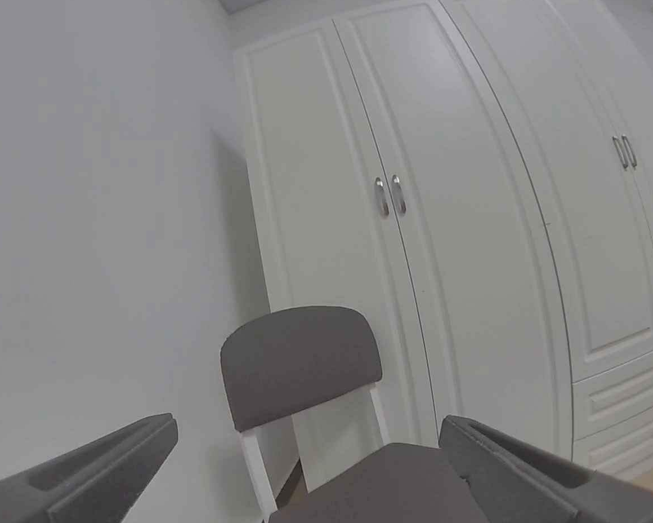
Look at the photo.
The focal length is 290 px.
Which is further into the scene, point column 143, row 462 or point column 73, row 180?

point column 73, row 180

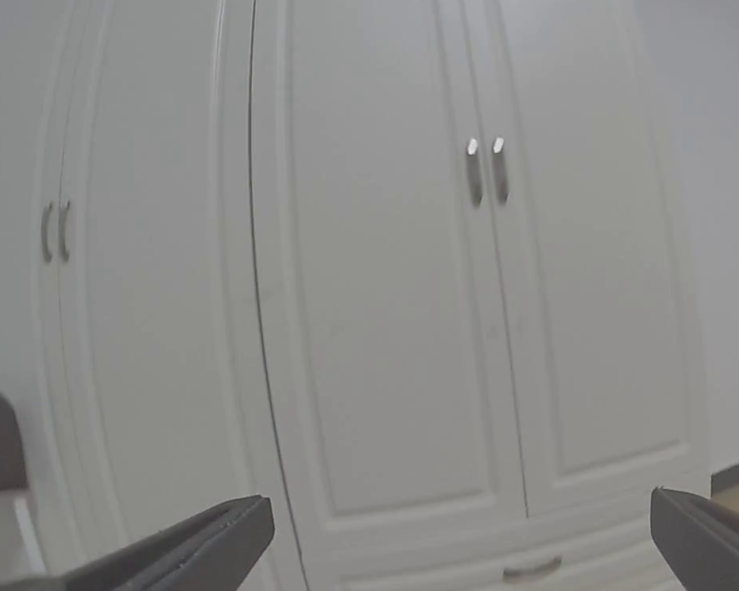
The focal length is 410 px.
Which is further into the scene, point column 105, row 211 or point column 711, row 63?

point column 711, row 63

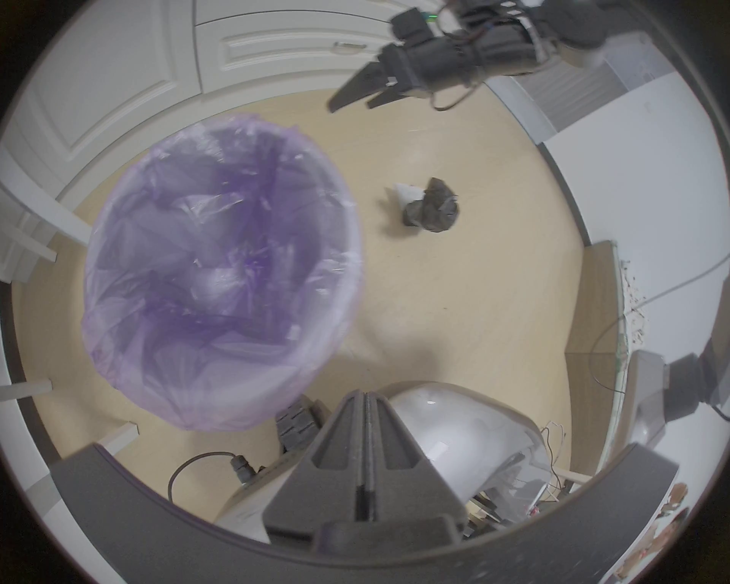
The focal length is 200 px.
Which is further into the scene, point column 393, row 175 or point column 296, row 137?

point column 393, row 175

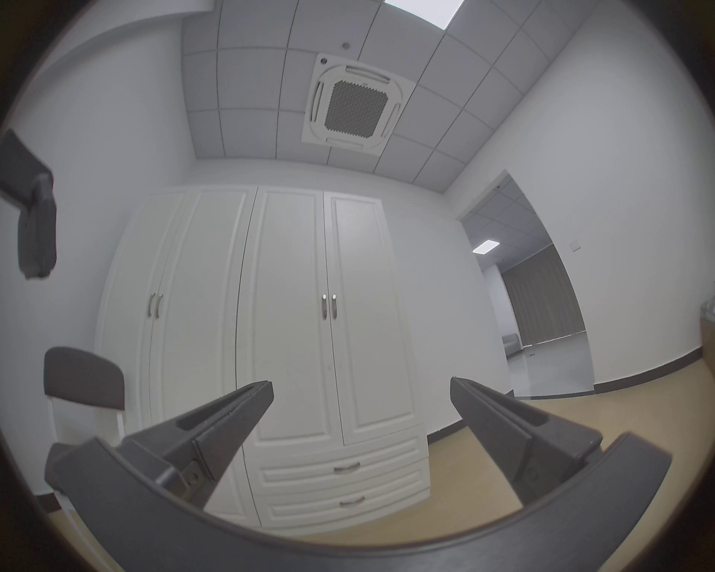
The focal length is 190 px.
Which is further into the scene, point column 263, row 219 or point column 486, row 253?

point column 486, row 253

